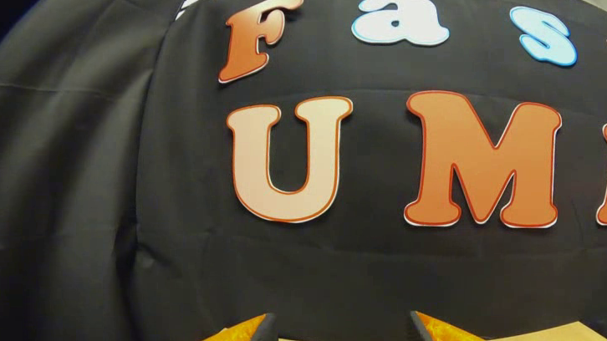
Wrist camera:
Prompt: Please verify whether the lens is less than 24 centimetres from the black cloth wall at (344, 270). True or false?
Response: False.

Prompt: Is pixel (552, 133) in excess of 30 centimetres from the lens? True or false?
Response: True.

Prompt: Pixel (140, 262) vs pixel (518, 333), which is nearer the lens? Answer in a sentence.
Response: The nearer one is pixel (518, 333).

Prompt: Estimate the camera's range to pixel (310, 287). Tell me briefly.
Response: Close to 59 centimetres.

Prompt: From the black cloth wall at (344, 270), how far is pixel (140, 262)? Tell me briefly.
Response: Approximately 59 centimetres.

